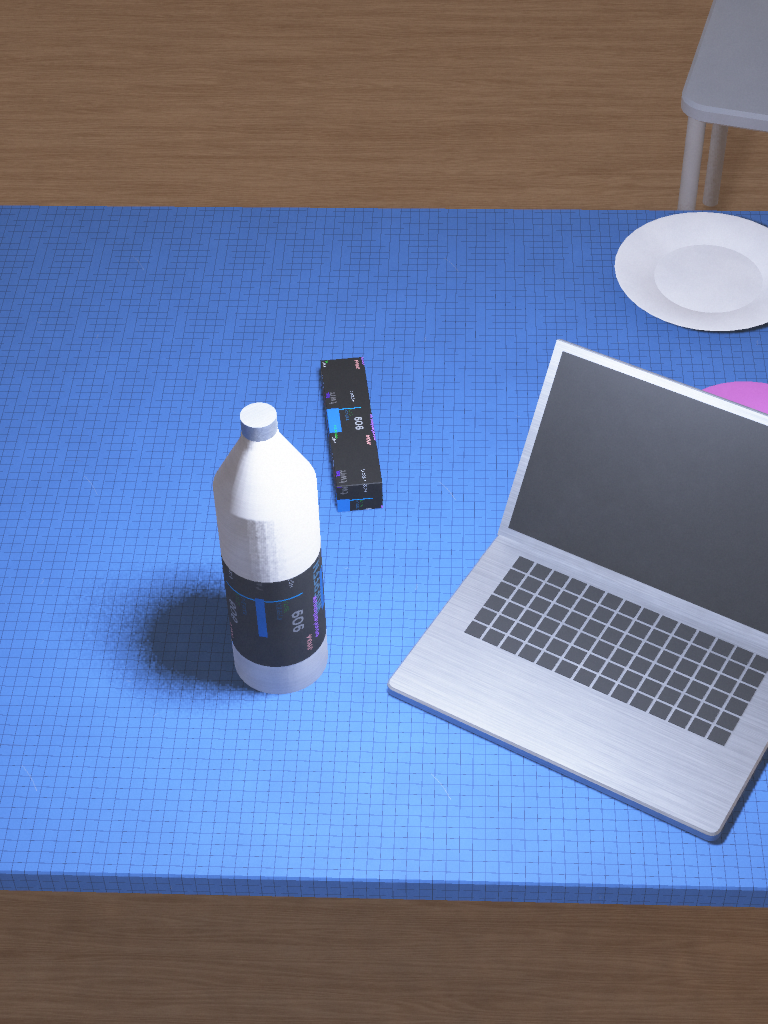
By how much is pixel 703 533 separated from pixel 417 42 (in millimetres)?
2238

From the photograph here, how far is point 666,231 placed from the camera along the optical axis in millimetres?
2129

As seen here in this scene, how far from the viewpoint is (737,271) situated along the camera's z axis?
2088 mm

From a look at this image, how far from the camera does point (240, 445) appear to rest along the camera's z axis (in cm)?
150.5

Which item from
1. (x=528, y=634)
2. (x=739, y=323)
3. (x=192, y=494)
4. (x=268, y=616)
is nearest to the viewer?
(x=268, y=616)

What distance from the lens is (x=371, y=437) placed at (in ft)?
6.110

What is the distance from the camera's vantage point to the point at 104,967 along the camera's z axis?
89.12 inches

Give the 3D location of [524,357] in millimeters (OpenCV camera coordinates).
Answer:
(154, -169, 1999)

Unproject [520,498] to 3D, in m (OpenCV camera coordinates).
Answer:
(0.133, -0.013, 1.784)

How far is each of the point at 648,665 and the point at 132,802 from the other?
48.4cm

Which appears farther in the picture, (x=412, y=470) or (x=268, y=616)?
(x=412, y=470)

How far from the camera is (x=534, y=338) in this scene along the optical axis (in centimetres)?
202.1

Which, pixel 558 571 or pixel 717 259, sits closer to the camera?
pixel 558 571

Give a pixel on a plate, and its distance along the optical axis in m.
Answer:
[698, 270], 2.091 m

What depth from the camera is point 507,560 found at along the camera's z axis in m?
1.776

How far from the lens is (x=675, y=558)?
5.652 ft

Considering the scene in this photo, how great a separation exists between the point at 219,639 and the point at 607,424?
42.1 centimetres

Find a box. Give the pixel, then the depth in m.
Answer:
(351, 435), 1.865 m

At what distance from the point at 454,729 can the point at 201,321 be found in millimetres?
634
